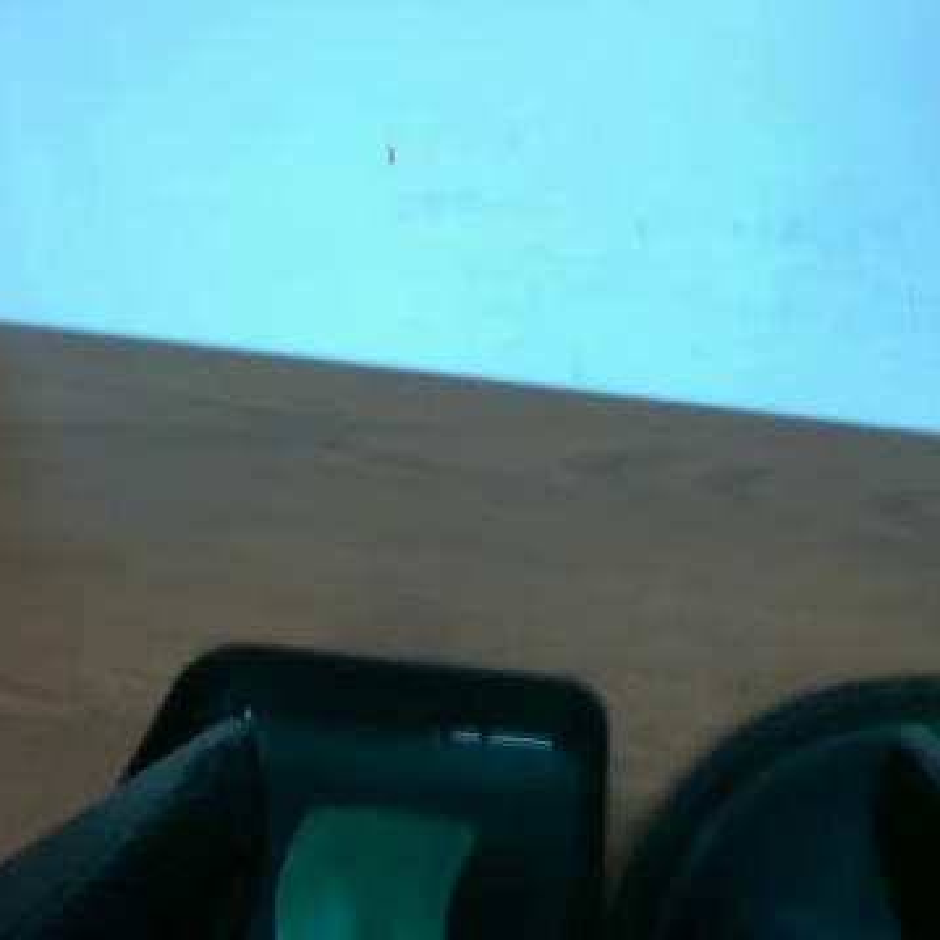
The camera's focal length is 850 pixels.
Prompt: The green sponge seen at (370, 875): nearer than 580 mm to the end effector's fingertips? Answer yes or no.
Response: yes

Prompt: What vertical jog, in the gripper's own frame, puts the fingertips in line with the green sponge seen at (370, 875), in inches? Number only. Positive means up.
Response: -7.7

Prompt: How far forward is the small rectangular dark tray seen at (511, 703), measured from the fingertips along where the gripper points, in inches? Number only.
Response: 9.0

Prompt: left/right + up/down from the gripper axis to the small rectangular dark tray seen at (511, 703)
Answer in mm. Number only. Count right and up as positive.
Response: (-27, -192)

